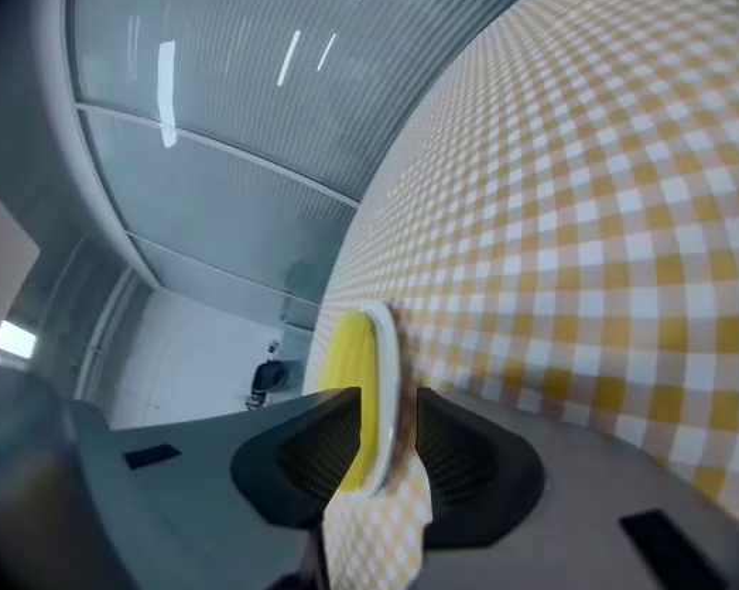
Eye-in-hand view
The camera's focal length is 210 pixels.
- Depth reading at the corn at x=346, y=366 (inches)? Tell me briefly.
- Its depth is about 6.9 in.
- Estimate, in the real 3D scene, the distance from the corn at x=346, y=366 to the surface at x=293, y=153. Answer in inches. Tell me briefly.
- It's about 32.3 in.
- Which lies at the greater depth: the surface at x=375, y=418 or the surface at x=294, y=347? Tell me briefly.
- The surface at x=294, y=347 is the farther one.
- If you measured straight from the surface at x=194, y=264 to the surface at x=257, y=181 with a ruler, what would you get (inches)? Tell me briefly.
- About 47.0 in, straight-line.
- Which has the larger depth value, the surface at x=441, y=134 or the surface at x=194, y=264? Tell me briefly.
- The farther one is the surface at x=194, y=264.
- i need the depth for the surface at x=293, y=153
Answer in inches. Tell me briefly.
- 26.9 in from the camera.
